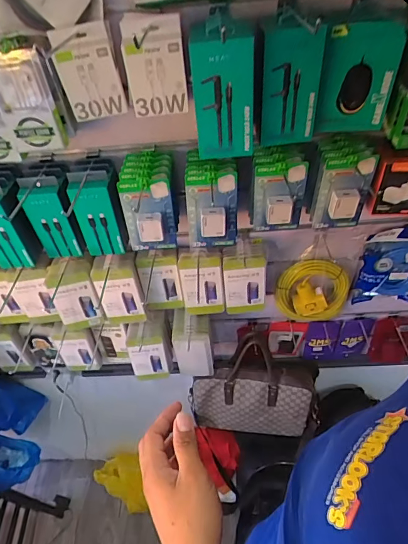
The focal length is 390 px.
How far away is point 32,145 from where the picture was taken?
2.015ft

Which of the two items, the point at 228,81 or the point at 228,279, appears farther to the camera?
the point at 228,279

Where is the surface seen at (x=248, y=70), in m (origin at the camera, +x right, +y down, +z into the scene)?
(0.057, -0.259, 0.505)

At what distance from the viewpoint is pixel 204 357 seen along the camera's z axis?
3.162ft

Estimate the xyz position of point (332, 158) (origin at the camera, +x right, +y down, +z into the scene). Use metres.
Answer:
(0.204, -0.180, 0.625)

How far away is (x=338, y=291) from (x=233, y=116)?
1.712 feet

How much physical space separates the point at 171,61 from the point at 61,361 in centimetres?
80.5

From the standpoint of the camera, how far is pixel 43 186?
2.170 feet

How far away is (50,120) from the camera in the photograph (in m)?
0.582

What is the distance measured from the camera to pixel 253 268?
32.06 inches

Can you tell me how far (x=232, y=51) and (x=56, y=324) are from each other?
0.731 m

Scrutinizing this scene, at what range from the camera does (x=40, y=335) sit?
0.978m

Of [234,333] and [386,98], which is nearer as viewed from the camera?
[386,98]

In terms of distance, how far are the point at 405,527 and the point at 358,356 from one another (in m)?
0.990

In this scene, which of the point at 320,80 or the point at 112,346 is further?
the point at 112,346

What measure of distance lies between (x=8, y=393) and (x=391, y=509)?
1.276 m

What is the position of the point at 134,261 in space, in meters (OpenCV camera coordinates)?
(-0.149, -0.021, 0.820)

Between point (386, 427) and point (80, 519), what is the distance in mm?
1788

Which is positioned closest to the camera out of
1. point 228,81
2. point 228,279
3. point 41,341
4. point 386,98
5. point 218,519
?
point 218,519

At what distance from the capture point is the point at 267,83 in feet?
1.773

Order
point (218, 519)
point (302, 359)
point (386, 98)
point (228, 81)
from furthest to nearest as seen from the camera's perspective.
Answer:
point (302, 359), point (386, 98), point (228, 81), point (218, 519)

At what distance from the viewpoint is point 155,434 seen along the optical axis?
406 mm

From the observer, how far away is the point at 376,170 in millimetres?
628
